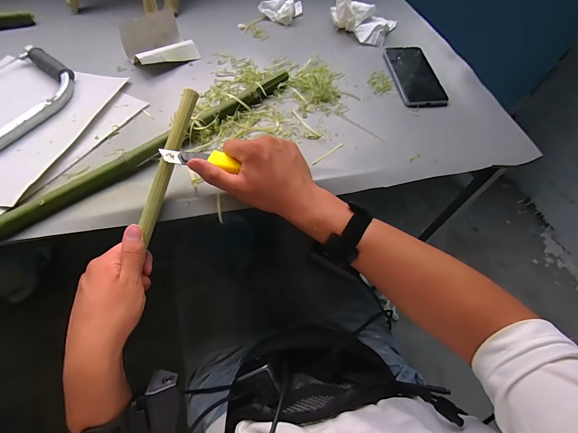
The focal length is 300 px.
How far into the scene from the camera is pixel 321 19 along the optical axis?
0.632 m

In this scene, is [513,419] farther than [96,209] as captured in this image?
No

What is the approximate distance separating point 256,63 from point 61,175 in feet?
1.204

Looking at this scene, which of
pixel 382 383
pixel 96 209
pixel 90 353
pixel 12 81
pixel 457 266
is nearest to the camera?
pixel 90 353

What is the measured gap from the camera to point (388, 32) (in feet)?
2.044

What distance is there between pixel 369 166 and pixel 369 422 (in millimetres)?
311

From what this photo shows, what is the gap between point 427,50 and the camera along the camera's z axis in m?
0.568

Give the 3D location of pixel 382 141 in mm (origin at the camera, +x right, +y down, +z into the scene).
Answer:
(141, -114, 449)

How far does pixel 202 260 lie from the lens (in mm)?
582

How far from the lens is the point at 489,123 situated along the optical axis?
1.514 feet

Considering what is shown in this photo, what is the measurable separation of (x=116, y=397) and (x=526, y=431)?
1.110 ft

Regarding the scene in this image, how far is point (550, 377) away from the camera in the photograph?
8.91 inches

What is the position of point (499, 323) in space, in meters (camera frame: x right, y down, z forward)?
(0.188, 0.095, 0.267)

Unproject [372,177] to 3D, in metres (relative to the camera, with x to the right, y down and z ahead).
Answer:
(0.114, -0.054, 0.407)

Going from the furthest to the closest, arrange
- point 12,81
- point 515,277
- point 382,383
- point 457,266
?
point 515,277 > point 12,81 > point 382,383 > point 457,266

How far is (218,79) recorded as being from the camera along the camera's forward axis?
514mm

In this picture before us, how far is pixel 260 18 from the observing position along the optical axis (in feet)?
2.027

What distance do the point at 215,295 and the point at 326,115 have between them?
0.389 meters

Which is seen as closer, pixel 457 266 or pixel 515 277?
pixel 457 266

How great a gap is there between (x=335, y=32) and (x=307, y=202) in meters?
0.471

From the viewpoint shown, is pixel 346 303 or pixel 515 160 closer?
pixel 515 160

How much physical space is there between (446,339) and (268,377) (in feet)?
0.717

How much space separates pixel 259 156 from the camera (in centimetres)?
33.3
